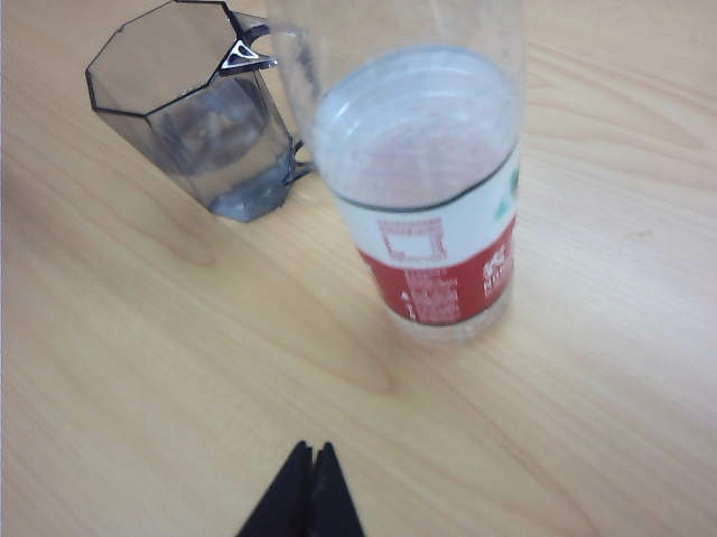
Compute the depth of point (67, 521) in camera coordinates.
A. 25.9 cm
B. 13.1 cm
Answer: A
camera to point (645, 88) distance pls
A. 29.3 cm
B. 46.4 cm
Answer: A
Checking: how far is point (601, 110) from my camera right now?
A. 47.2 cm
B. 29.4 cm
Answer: B
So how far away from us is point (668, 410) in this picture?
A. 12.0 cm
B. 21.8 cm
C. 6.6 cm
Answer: B
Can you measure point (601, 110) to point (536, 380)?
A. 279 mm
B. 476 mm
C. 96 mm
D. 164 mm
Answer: D
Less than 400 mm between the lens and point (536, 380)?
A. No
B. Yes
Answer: B
